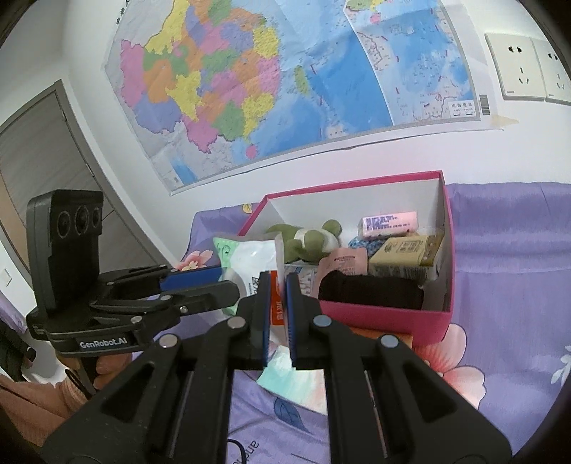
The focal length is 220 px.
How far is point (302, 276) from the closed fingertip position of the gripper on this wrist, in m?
0.174

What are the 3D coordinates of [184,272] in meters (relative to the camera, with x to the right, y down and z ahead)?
(-0.076, 0.040, 0.166)

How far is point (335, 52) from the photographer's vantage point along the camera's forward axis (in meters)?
0.219

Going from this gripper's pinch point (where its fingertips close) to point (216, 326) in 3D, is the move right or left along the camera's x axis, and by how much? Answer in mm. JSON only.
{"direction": "left", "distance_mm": 24}

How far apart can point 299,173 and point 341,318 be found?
11.41 inches

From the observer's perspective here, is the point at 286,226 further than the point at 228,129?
No

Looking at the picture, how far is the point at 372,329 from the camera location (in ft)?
0.545

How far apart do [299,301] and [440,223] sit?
0.271 metres

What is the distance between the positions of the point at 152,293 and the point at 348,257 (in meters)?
0.219

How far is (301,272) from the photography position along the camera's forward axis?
0.304 meters

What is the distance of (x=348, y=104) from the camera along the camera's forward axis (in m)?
0.265

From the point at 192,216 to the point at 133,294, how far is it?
2.254 ft

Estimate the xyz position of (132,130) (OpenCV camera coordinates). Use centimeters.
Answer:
(-54.8, -35.3, 64.6)

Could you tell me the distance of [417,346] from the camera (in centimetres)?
16.4

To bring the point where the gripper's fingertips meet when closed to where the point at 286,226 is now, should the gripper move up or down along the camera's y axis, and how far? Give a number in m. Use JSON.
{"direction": "up", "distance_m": 0.033}

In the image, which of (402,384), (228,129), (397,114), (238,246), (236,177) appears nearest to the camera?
(402,384)

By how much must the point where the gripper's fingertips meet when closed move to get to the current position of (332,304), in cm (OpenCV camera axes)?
(4.4, 2.9, 3.8)

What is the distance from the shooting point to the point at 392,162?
0.949 feet

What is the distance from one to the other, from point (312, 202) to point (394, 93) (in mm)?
210

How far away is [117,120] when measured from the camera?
665 mm

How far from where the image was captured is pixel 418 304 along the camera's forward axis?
15.2cm

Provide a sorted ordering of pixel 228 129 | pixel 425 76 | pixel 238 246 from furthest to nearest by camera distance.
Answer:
pixel 228 129 → pixel 425 76 → pixel 238 246

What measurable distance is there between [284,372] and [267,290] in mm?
127

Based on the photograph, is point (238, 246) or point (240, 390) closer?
point (238, 246)

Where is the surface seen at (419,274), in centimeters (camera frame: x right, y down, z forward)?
(13.2, 4.7, 16.8)

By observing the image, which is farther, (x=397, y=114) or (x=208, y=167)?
(x=208, y=167)

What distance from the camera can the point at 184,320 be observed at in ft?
1.236
